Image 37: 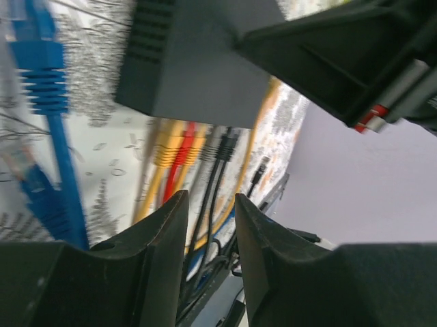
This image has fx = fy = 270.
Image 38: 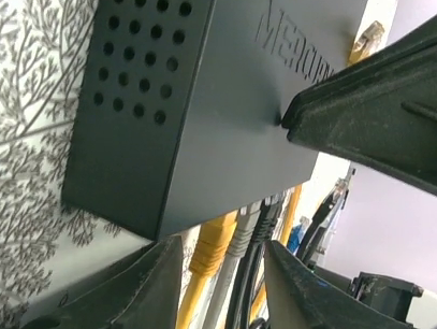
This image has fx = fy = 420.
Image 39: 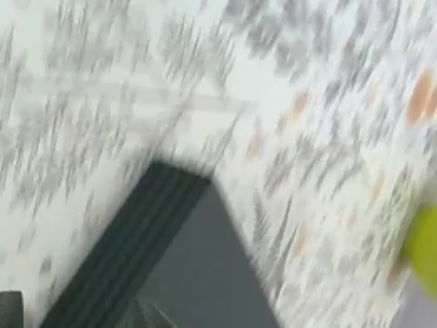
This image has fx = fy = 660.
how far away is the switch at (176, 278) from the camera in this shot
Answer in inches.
About 8.9 in
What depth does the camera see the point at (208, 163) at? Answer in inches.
About 10.7 in
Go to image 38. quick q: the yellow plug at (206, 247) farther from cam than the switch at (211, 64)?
Yes
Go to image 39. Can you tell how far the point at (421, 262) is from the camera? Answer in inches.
About 23.5 in
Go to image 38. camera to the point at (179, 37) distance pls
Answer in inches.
About 3.3 in
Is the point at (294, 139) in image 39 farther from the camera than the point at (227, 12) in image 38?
Yes
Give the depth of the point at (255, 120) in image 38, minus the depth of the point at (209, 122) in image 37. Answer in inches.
-2.3 in
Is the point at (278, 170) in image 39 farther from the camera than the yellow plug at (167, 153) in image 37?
Yes
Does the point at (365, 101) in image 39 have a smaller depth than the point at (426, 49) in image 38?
No
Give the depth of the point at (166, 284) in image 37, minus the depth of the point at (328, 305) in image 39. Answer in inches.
-15.9 in
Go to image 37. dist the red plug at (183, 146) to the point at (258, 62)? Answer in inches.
About 2.8 in
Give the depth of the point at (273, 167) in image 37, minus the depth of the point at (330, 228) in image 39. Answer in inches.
5.8 in
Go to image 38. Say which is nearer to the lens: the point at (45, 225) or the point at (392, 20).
The point at (45, 225)
